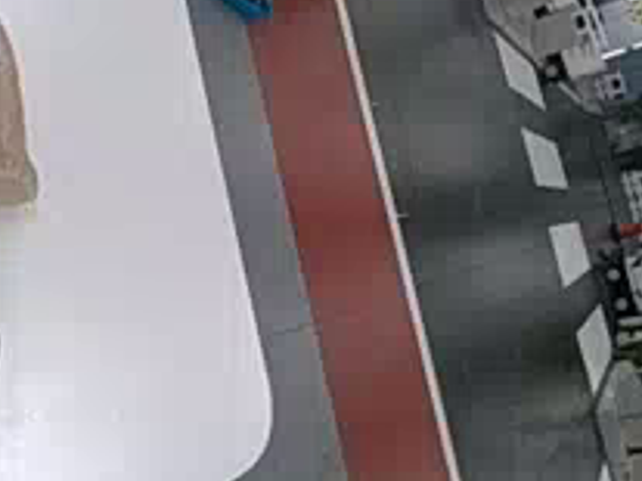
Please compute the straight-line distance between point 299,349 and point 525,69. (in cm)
613.6
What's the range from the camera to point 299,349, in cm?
204.6
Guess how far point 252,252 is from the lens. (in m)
1.938
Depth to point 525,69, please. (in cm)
734.2
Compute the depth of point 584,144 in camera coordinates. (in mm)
10261
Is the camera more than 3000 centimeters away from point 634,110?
no
